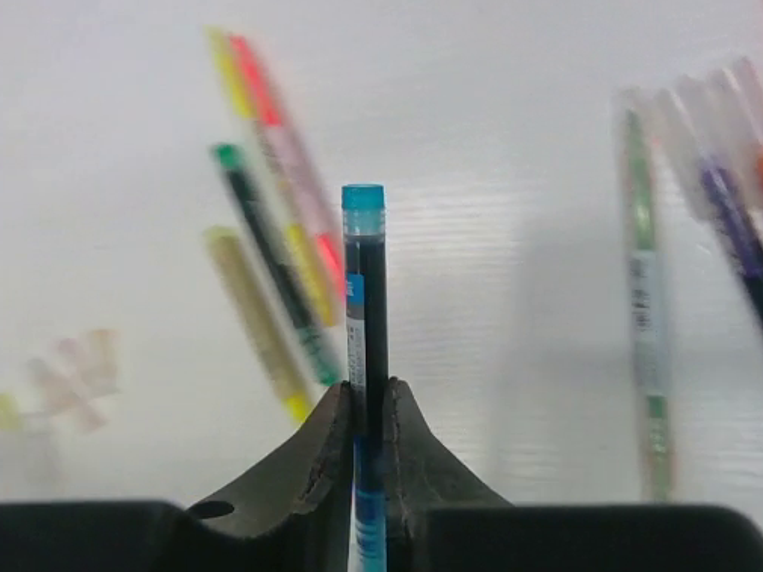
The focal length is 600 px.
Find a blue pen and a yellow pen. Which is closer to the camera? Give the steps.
Blue pen: pixel (697, 154), depth ~ 18.3 cm
Yellow pen: pixel (284, 212), depth ~ 23.6 cm
Depths: 18.3 < 23.6
Closer: blue pen
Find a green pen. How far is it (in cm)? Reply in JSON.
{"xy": [650, 332], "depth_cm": 19.5}
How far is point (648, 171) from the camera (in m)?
0.189
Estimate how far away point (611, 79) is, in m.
0.189
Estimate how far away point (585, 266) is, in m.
0.200
